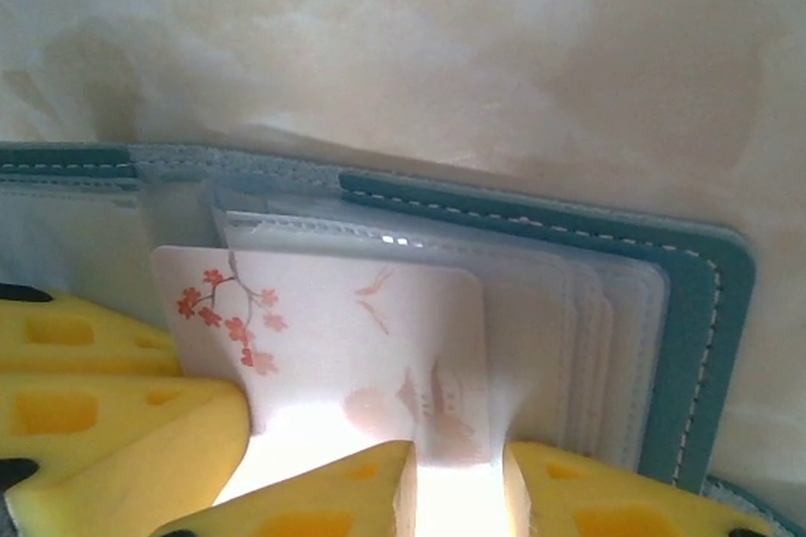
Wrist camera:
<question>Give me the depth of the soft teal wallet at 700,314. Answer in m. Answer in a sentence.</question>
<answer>Seen from the camera, the soft teal wallet at 700,314 lies at a depth of 0.076 meters.</answer>
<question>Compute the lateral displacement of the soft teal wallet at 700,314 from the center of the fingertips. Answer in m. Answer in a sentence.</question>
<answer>With respect to the gripper tips, the lateral displacement of the soft teal wallet at 700,314 is 0.030 meters to the right.</answer>
